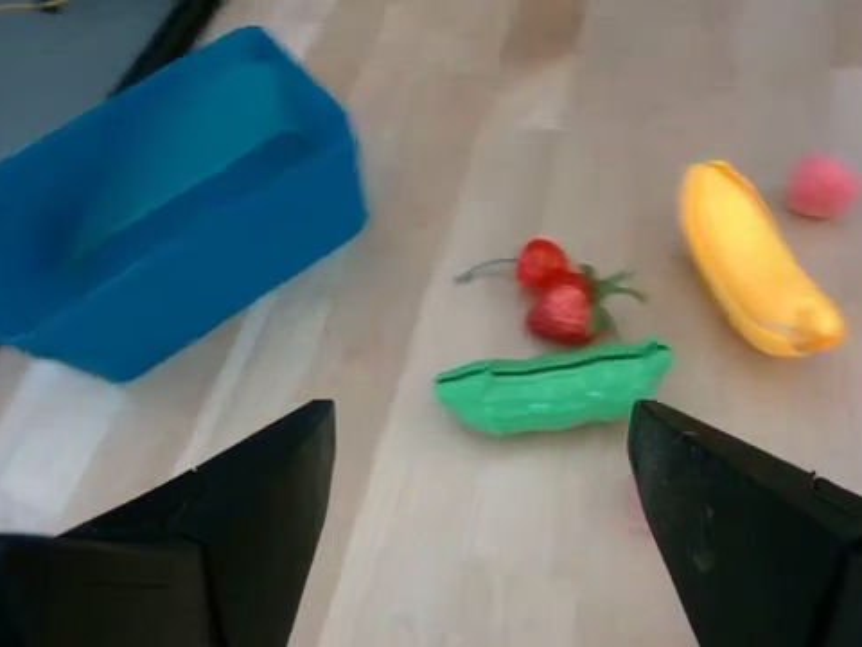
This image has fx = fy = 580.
- Can you tell me which way the gripper should slide sideways to avoid the banana?
(1) left
(2) right
- 1
- Which direction, right or left, gets the banana over to the green pea pod?
(1) left
(2) right
- 1
- Will the fingertips stop short of the banana if the gripper is pushed forward 200 millimeters?
(1) No
(2) Yes
- 1
